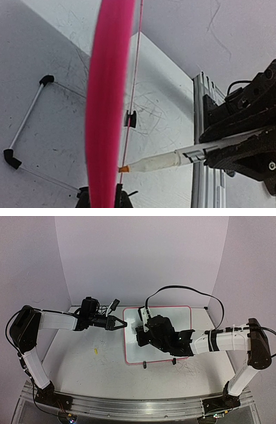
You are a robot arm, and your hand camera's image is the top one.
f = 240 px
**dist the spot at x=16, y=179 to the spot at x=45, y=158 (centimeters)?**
5.0

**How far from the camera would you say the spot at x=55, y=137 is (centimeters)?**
30.9

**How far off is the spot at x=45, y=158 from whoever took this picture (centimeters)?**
28.2

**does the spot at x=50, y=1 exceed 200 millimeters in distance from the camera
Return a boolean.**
True

